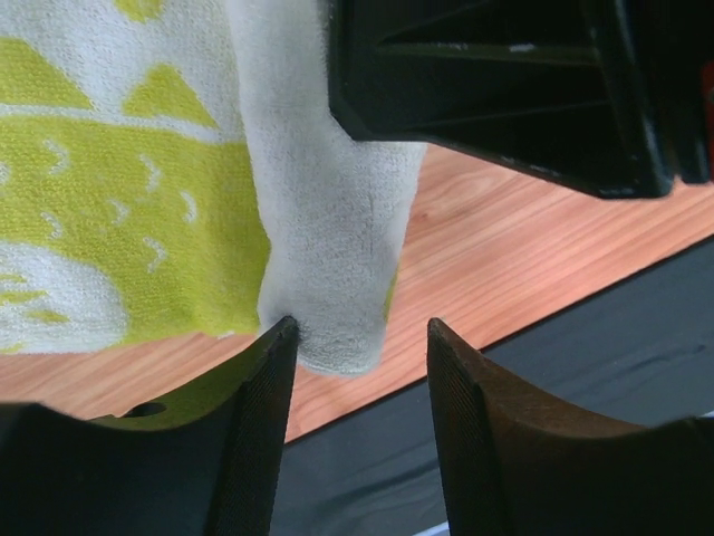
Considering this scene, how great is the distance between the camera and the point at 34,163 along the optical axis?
0.373 ft

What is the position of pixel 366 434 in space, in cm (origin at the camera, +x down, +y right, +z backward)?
(8.1, 0.1, -21.5)

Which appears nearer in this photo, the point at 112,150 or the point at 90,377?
the point at 112,150

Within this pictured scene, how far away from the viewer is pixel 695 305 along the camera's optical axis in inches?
7.52

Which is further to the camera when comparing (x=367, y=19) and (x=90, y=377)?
(x=90, y=377)

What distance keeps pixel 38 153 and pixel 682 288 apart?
0.777 feet

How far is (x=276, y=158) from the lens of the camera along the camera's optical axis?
110 millimetres

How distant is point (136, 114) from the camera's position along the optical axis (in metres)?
0.111

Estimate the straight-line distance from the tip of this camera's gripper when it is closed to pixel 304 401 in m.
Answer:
0.069

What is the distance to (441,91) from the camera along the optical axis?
0.080 meters

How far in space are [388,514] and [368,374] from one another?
11.2cm

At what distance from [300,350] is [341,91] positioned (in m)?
0.080

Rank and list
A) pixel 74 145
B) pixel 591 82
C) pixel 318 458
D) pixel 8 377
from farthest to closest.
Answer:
pixel 318 458 → pixel 8 377 → pixel 74 145 → pixel 591 82

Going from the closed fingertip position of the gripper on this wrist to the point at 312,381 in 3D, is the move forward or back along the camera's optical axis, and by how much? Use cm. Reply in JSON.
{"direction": "forward", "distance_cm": 4.4}

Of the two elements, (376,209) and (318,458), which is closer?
(376,209)

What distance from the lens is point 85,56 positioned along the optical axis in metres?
0.103

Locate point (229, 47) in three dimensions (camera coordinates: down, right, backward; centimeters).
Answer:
(-5.4, -3.3, -10.5)

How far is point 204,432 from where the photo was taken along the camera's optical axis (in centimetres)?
6.4

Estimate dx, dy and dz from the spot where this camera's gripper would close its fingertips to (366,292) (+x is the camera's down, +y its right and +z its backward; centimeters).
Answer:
(-1.4, 0.2, 1.9)

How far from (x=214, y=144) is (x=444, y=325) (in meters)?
0.086

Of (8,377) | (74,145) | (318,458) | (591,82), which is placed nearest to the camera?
(591,82)

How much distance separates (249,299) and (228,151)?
0.052m

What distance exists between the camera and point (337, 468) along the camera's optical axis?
22.7cm

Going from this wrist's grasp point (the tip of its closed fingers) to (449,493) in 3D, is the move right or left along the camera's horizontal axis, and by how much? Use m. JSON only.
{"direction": "right", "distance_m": 0.023}

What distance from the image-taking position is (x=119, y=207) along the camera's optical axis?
0.125 metres

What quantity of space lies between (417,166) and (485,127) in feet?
0.142

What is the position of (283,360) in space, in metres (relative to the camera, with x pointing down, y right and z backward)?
(0.025, -0.023, -0.124)
